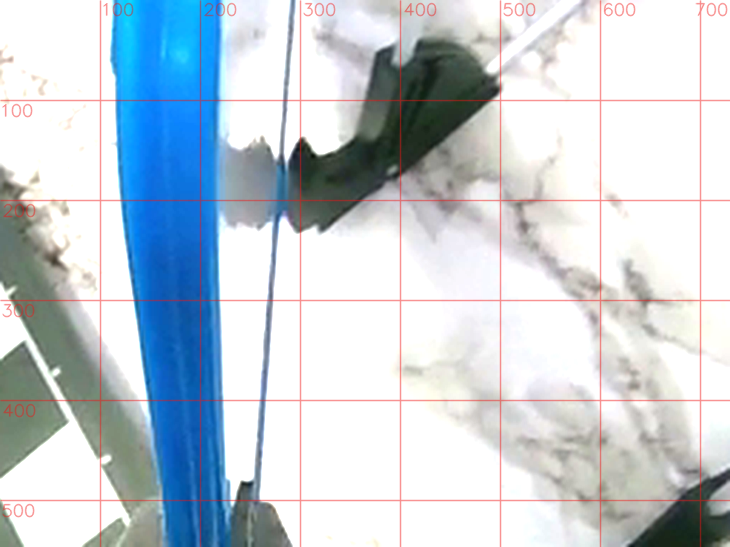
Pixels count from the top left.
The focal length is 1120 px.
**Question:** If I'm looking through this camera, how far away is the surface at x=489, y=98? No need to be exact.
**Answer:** 347 mm

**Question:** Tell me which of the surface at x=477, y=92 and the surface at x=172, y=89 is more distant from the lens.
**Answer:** the surface at x=477, y=92

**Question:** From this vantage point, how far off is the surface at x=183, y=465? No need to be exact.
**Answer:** 100 mm

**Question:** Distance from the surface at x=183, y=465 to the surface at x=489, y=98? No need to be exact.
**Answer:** 262 mm

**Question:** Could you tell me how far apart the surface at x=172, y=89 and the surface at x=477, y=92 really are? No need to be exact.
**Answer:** 267 mm

